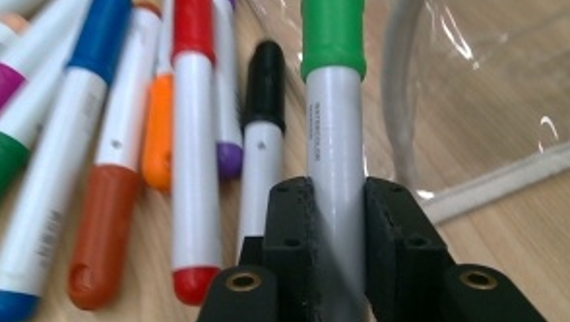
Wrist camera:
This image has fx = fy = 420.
Which is further into the scene, the surface at (501,224) or the surface at (450,297)? Answer in JSON. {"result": "surface at (501,224)"}
how far between the surface at (450,297) and the surface at (72,119)
Answer in cm. Answer in JSON. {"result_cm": 14.5}
Judging from the image, how far is the surface at (35,125) from the surface at (322,171) in cm? Answer in JSON. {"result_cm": 11.8}
Please compute the straight-line distance between the surface at (6,165) and the surface at (101,276). Answer in cm. Answer in JSON. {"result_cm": 5.6}
How far is the surface at (72,119) from me, looking through this camera in cm? Answer in JSON. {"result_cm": 15.9}
Does the surface at (322,171) lie farther from the camera than the surface at (6,165)? Answer in JSON. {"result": false}
Which is nearer to us in this shot, the surface at (101,276) or the surface at (35,125)? Answer in JSON. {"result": "surface at (101,276)"}
